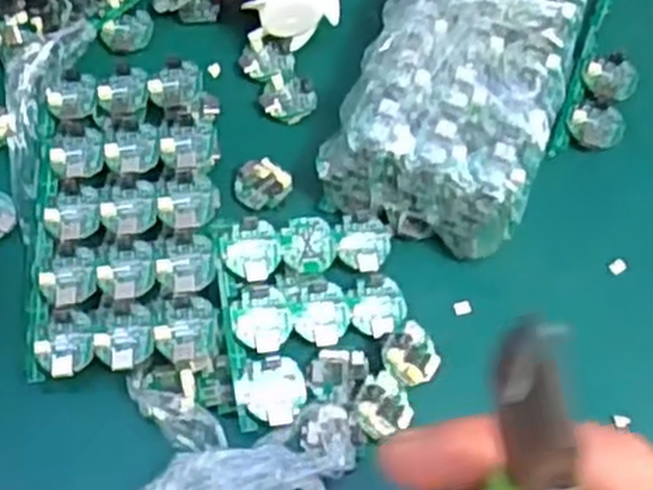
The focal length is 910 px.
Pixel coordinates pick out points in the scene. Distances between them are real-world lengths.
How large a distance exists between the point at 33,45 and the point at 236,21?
0.317 ft

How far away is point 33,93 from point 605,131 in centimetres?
25.2

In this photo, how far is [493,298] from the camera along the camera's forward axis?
0.382m

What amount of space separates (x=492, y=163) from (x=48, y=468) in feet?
0.695

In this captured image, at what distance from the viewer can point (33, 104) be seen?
1.278 feet

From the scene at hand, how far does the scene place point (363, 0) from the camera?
44.5cm

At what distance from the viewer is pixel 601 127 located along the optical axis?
0.411 metres

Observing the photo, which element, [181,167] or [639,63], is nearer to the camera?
[181,167]

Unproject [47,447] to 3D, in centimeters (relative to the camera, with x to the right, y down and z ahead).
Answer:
(-11.1, 8.1, 35.6)

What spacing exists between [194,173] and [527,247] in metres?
0.142

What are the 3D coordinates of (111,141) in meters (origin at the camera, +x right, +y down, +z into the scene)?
(-0.090, -0.044, 0.374)

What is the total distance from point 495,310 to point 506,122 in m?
0.076

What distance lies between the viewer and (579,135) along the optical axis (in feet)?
1.342

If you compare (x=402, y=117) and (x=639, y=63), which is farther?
(x=639, y=63)

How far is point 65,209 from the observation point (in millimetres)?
361

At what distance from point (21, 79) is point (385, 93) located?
15.9 centimetres

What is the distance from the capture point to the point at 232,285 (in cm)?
35.1

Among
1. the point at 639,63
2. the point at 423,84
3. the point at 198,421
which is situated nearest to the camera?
the point at 198,421

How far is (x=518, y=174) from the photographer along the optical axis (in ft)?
1.179

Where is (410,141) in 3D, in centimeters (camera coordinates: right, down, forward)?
(3.2, -4.1, 35.8)

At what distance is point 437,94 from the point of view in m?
0.368

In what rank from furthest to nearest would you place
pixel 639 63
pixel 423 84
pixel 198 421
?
1. pixel 639 63
2. pixel 423 84
3. pixel 198 421
